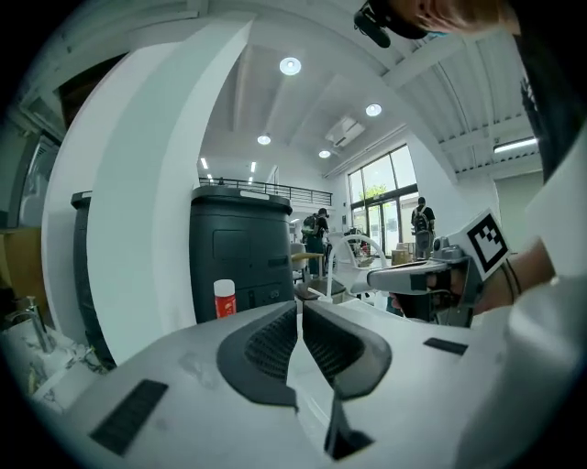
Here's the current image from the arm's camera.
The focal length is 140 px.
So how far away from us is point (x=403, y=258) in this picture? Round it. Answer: Its depth is about 3.3 metres.
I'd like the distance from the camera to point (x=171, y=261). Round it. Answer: The camera is 0.3 metres from point (x=171, y=261).
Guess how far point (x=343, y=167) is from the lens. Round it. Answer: 6.0 metres from the camera.
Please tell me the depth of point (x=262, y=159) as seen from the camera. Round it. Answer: 5.4 metres.
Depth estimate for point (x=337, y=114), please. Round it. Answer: It's about 3.9 metres away.
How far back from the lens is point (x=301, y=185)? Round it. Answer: It's roughly 6.2 metres from the lens.
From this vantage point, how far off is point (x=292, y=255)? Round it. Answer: 1.3 metres, roughly.
